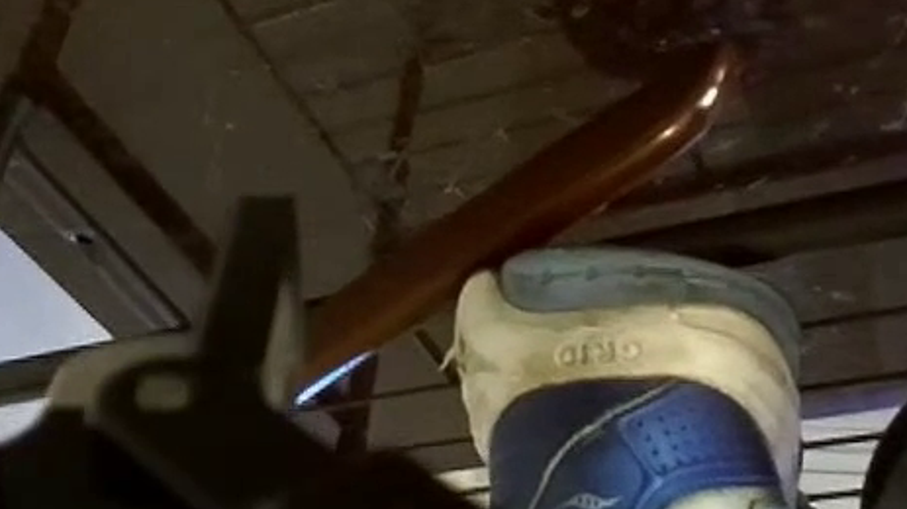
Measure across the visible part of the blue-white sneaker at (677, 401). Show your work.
Real size: about 8.3 cm
Edge pixels: (471, 425), (796, 388)
Size in the image = sqrt((796 - 471)^2 + (425 - 388)^2) = 327 px
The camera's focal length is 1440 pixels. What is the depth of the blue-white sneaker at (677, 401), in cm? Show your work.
Distance from the camera = focal length * real size / size in the image = 1440 * 8.3 / 327 = 36.6 cm
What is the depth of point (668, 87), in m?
0.389
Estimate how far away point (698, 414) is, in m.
0.339
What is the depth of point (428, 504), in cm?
9.4
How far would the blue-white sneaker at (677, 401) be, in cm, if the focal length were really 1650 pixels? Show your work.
Distance from the camera = focal length * real size / size in the image = 1650 * 8.3 / 327 = 41.9 cm
